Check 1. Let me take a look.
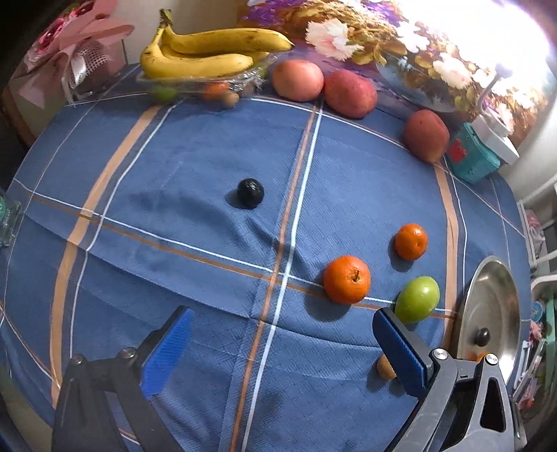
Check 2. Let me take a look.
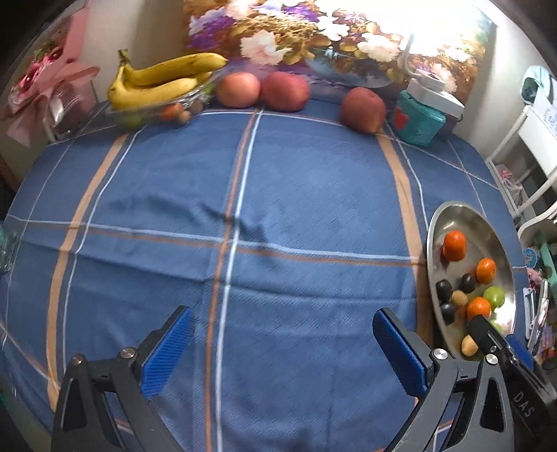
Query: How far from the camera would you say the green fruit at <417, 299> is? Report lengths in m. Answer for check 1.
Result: Roughly 0.156 metres
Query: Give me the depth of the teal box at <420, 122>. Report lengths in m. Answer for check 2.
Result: Roughly 0.264 metres
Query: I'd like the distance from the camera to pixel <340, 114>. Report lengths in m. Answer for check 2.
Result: Roughly 0.316 metres
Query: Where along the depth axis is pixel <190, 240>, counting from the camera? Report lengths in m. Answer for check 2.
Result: Roughly 0.195 metres
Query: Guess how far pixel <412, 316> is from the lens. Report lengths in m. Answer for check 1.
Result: Roughly 0.158 metres
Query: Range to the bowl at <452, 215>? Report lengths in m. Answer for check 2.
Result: Roughly 0.226 metres
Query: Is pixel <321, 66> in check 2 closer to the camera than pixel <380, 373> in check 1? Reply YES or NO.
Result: NO
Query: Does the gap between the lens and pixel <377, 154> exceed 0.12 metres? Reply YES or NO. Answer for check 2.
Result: YES
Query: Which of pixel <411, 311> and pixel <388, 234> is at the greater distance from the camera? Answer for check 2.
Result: Pixel <388, 234>
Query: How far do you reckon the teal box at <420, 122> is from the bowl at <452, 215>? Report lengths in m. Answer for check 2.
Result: Roughly 0.174 metres
